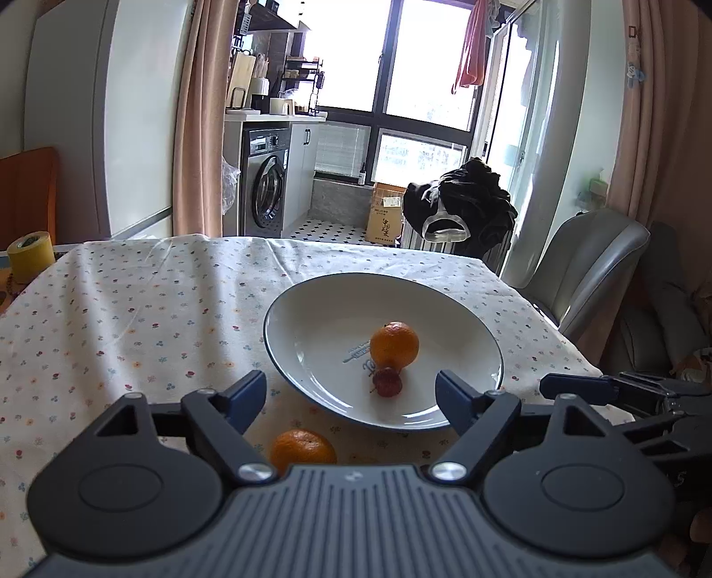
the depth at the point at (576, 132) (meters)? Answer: about 0.921 m
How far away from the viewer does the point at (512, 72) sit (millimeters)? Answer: about 1560 mm
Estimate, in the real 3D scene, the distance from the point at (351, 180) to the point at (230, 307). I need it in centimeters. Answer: about 262.0 cm
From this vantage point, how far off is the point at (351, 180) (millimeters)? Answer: about 2738 mm
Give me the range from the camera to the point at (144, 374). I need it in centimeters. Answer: about 23.3 cm
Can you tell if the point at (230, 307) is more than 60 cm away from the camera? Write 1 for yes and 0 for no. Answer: 0
